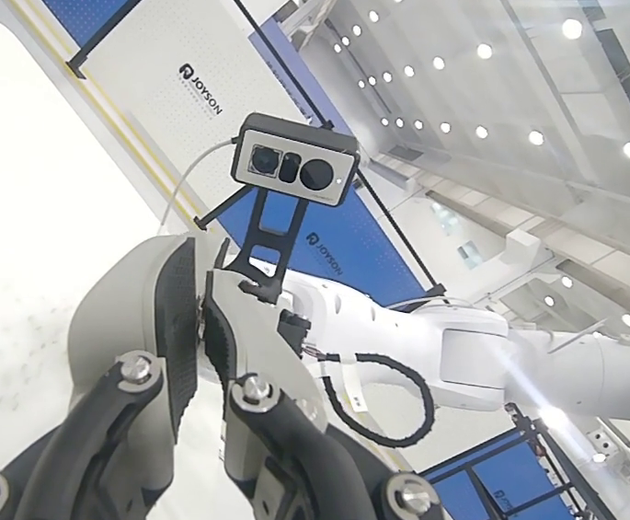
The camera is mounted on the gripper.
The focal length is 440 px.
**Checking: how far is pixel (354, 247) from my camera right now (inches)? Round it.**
~134 inches

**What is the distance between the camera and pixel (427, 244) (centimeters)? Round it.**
~746 centimeters

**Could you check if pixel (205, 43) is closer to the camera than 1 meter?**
no

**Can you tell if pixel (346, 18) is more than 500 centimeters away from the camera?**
yes

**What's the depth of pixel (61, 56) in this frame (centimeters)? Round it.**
~265 centimeters

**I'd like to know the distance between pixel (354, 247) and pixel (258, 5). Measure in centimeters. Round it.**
~476 centimeters

